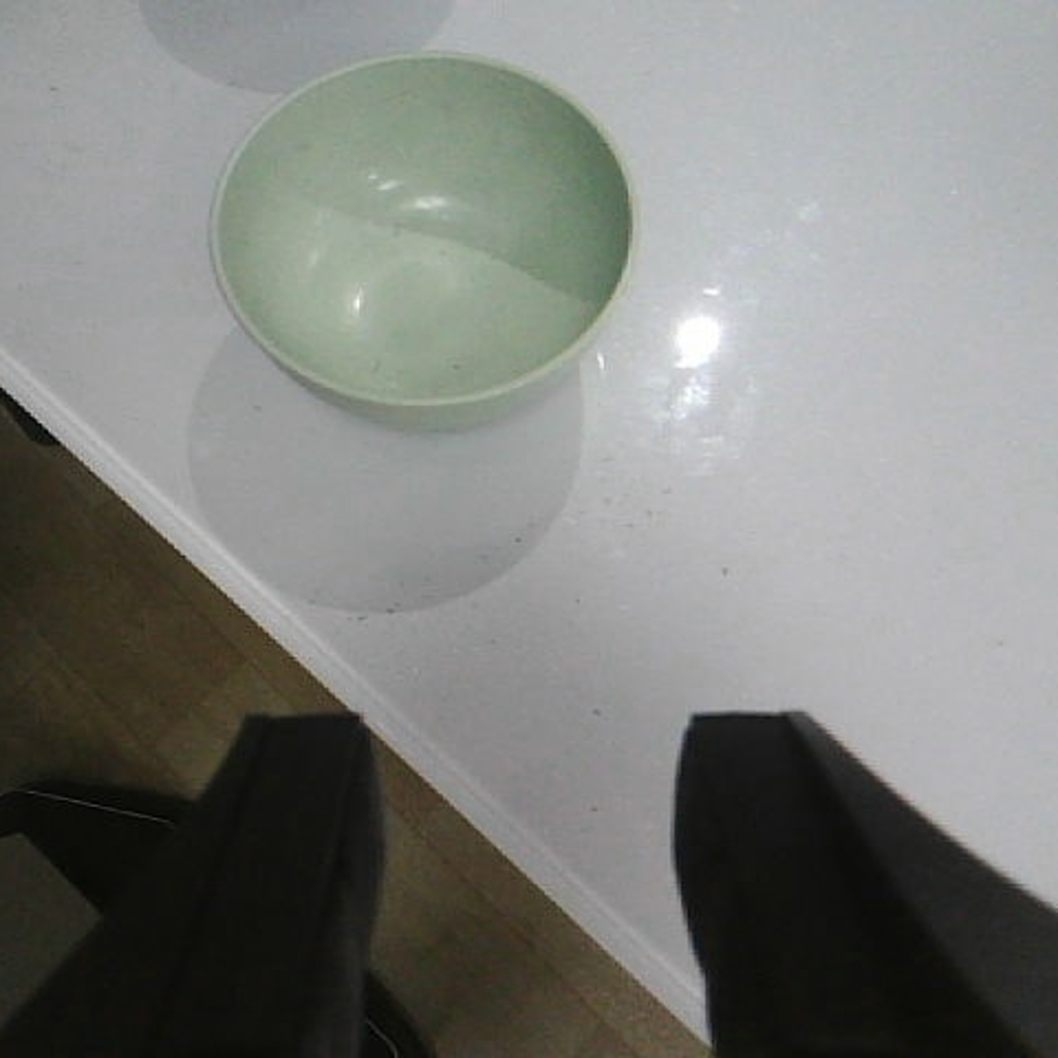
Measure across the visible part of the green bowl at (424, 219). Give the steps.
Physical size ≈ 13.0 cm
Edge pixels: (256, 127), (586, 335)
Apparent size = √((586 − 256)² + (335 − 127)²) = 390 px
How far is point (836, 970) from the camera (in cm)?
7.5
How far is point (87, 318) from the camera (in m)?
0.405
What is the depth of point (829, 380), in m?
0.403
